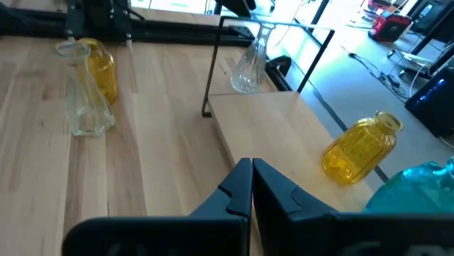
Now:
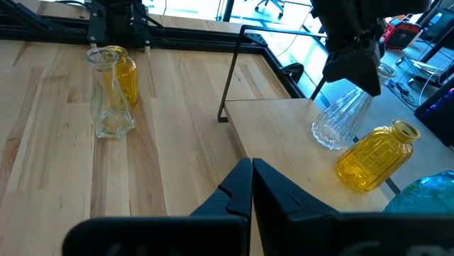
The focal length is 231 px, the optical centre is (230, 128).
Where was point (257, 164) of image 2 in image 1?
on the gripper
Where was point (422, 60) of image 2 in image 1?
[412, 52]
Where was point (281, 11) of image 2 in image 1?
[272, 4]
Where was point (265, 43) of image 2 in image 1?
[252, 35]
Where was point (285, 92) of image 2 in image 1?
[272, 85]
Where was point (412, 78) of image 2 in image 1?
[403, 70]
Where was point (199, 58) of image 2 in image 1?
[184, 52]
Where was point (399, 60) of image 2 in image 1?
[390, 52]
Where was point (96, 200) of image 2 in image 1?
[72, 200]
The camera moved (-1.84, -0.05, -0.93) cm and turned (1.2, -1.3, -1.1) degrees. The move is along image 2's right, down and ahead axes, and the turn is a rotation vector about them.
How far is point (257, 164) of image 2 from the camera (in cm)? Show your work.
Match in image 1: it moves with the camera, so can't triangulate
Estimated depth ~ 9.6 cm
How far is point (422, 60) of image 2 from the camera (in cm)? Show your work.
Match in image 1: (412, 52)
Lens distortion: small
Without the rotation = (412, 52) rotated by (-1.2, 1.3, 1.1) degrees = (421, 60)
Shift in x = 421 - 422 = -1 px, too small to triangulate
Estimated depth ~ 317.2 cm
